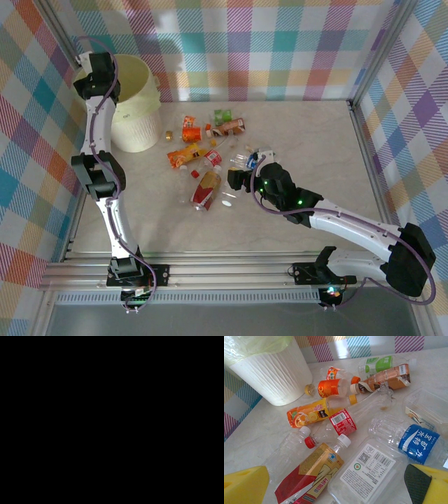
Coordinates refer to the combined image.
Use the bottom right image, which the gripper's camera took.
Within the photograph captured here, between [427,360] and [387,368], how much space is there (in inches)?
5.61

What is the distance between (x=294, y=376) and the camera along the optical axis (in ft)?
1.57

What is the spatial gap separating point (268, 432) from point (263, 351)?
25.6cm

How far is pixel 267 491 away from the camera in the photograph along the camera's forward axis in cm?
34.0

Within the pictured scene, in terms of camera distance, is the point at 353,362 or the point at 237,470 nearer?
the point at 237,470

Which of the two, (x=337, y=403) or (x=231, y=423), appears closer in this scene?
(x=337, y=403)

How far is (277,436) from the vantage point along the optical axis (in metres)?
0.45

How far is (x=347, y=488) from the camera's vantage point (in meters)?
0.23

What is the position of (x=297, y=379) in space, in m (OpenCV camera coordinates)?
(-0.132, -0.146, 0.495)

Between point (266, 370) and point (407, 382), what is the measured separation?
403 mm

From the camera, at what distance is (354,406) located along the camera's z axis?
33.0 cm

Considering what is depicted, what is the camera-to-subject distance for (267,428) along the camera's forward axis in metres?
0.50

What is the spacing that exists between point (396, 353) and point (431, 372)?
0.16 metres

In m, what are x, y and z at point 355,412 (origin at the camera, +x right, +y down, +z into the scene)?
(0.050, -0.018, 0.318)

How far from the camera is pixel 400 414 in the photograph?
338mm

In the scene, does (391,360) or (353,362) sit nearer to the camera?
(391,360)

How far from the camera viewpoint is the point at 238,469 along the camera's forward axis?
0.42 metres

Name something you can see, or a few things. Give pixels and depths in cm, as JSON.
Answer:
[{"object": "bottles", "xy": [339, 406], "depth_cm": 37.0}, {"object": "bin", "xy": [269, 374], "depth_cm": 43.0}, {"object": "white-label bottle", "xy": [367, 470], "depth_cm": 23.8}]
